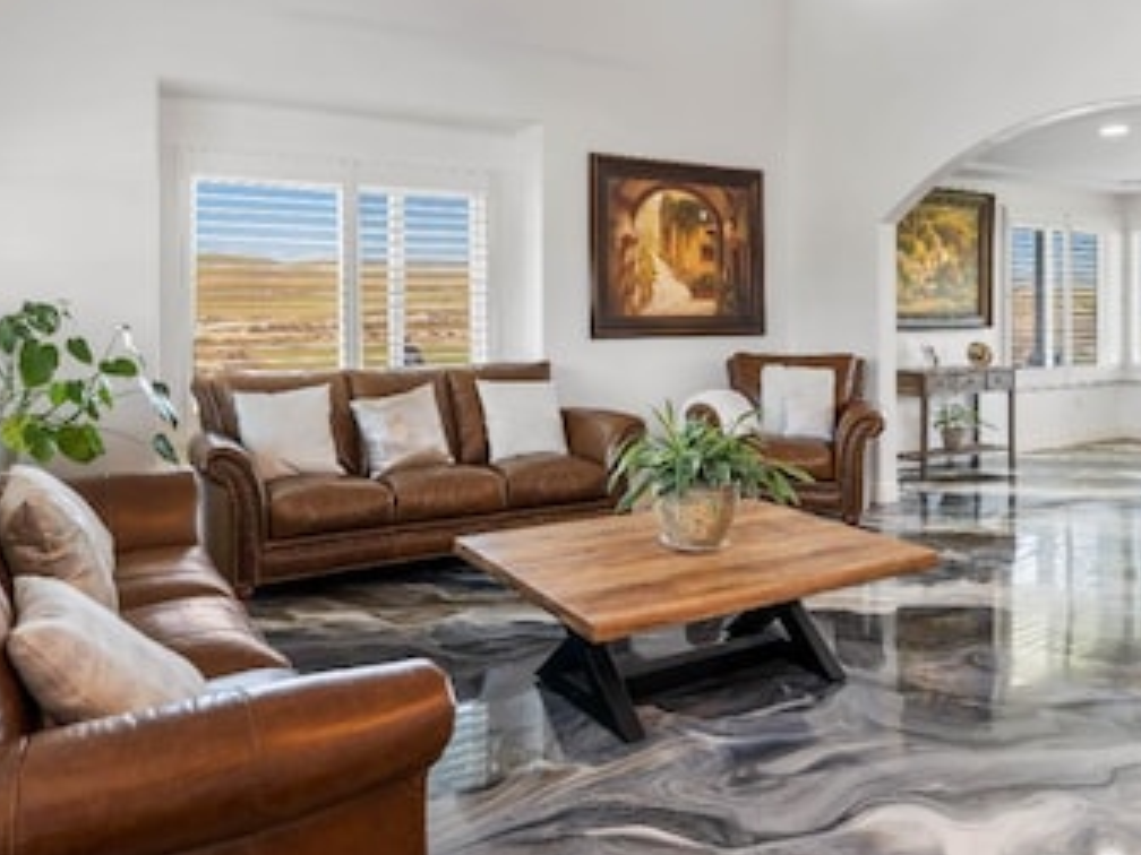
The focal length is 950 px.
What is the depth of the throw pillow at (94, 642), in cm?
141.8
